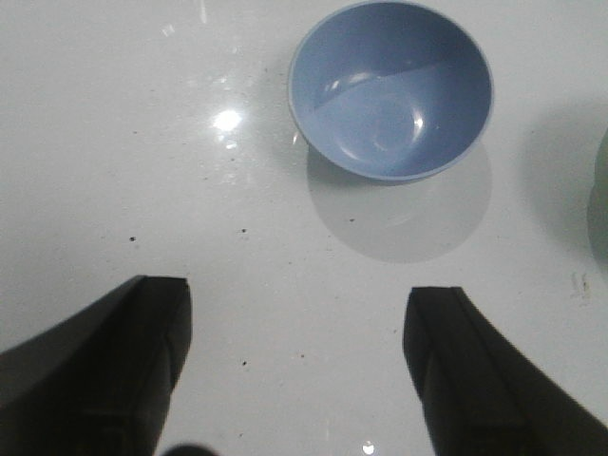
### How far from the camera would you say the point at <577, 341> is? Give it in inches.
Its depth is about 12.0 inches.

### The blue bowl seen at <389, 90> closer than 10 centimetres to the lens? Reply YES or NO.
NO

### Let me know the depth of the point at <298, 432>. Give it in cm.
Maybe 29.1 centimetres.

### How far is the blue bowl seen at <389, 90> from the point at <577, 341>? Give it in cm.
Estimated: 21.7 centimetres.

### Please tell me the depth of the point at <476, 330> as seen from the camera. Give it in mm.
The depth is 93 millimetres.

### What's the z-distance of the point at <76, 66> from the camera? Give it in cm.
About 37.6 centimetres.

